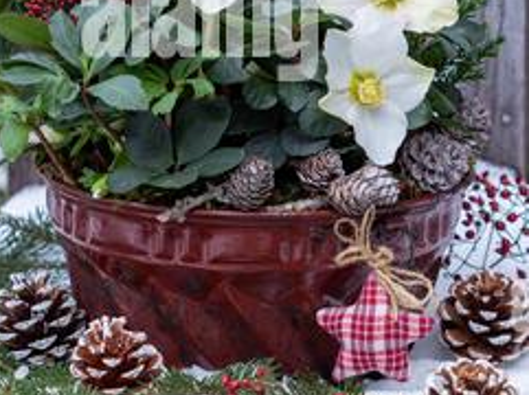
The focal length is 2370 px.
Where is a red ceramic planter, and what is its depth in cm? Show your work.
Location: (233, 275)
Endpoints: (71, 275), (435, 271)
Apparent span = sqrt((435 - 71)^2 + (275 - 271)^2) = 364 px
True span: about 24.8 cm
Distance from the camera = focal length * true span / apparent span = 2370 * 24.8 / 364 = 161.5 cm
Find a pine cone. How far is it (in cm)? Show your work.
Location: (36, 319)
Endpoints: (12, 277), (60, 360)
Apparent span = sqrt((60 - 12)^2 + (360 - 277)^2) = 96 px
True span: about 6.8 cm
Distance from the camera = focal length * true span / apparent span = 2370 * 6.8 / 96 = 167.9 cm
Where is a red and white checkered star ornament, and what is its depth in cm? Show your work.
Location: (374, 334)
Endpoints: (317, 321), (424, 336)
Apparent span = sqrt((424 - 317)^2 + (336 - 321)^2) = 108 px
True span: about 7.3 cm
Distance from the camera = focal length * true span / apparent span = 2370 * 7.3 / 108 = 160.2 cm
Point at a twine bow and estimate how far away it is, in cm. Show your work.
Location: (380, 264)
Endpoints: (339, 220), (424, 308)
Apparent span = sqrt((424 - 339)^2 + (308 - 220)^2) = 122 px
True span: about 8.2 cm
Distance from the camera = focal length * true span / apparent span = 2370 * 8.2 / 122 = 159.3 cm
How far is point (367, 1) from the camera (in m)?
1.584
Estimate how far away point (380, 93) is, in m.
1.556
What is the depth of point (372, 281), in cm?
159.3
